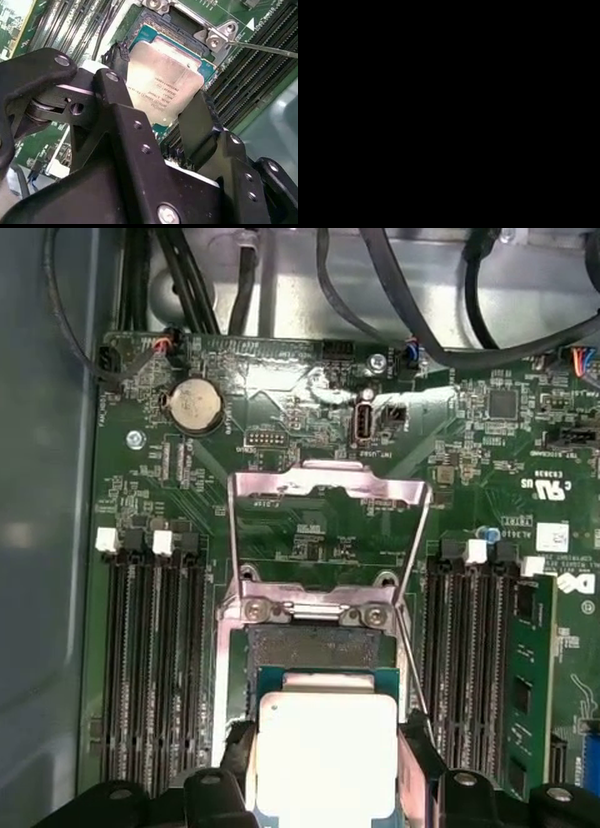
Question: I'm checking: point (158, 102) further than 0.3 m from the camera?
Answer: no

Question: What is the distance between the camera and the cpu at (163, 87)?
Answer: Roughly 0.149 m from the viewpoint.

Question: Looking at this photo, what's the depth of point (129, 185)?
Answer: Roughly 0.069 m.

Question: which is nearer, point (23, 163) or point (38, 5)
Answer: Point (38, 5) is the nearer one.

